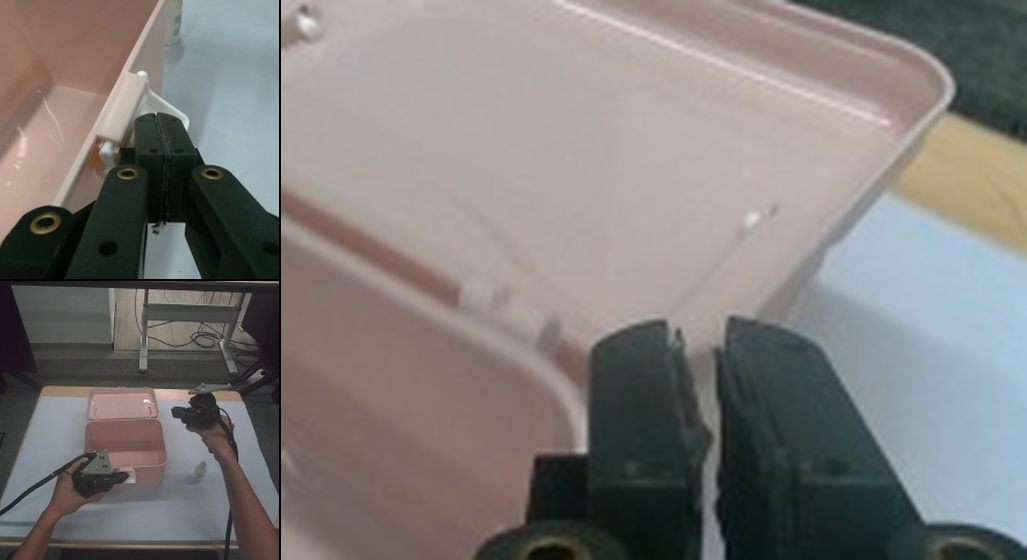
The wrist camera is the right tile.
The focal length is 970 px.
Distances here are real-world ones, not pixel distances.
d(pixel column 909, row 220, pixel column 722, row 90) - 10.1 centimeters
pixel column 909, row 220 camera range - 37.7 centimeters
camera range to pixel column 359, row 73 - 32.8 centimeters
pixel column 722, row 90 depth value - 32.3 centimeters
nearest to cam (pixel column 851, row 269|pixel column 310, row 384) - Pixel column 310, row 384
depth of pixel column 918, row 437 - 31.2 centimeters
